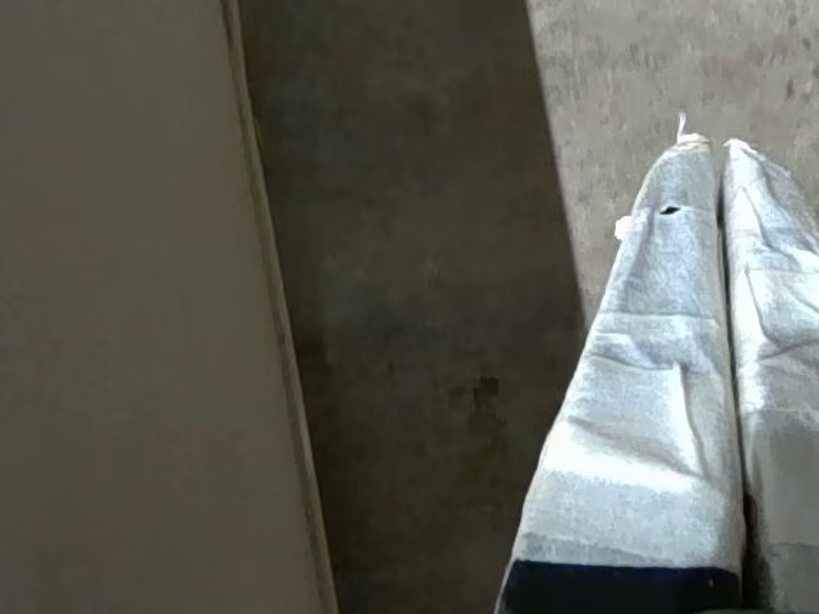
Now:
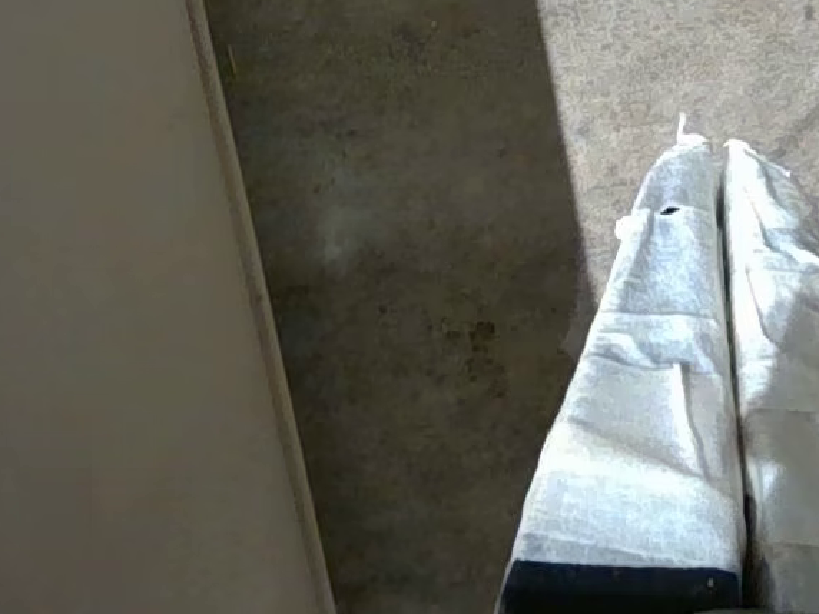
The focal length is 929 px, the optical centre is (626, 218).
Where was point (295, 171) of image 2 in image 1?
[313, 235]
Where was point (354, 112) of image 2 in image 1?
[370, 180]
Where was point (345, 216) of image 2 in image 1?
[359, 278]
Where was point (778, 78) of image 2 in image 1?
[762, 148]
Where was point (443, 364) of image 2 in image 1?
[448, 419]
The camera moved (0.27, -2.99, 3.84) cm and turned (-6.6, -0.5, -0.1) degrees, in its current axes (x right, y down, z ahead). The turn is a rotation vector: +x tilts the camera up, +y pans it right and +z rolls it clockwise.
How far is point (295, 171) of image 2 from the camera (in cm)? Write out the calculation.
Match in image 1: (313, 235)
Lens distortion: small
With the camera's turn undone = (313, 235) rotated by (6.6, 0.5, 0.1) degrees = (321, 127)
Parallax in y = 127 - 171 = -44 px
Pixels from centre = 127 - 218 = -91 px
Depth = (focal length × move down - pixels from centre × move ahead) / parallax = (929 × (-2.99) - (-91) × 3.84) / (-44) = (-2777.71 - (-349.44)) / (-44) = -2428.27 / (-44) = 55.2 cm
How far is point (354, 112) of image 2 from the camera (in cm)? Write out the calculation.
Match in image 1: (370, 180)
Lens distortion: small
With the camera's turn undone = (370, 180) rotated by (6.6, 0.5, 0.1) degrees = (376, 72)
Parallax in y = 72 - 112 = -40 px
Pixels from centre = 72 - 218 = -146 px
Depth = (focal length × move down - pixels from centre × move ahead) / parallax = (929 × (-2.99) - (-146) × 3.84) / (-40) = (-2777.71 - (-560.64)) / (-40) = -2217.07 / (-40) = 55.4 cm
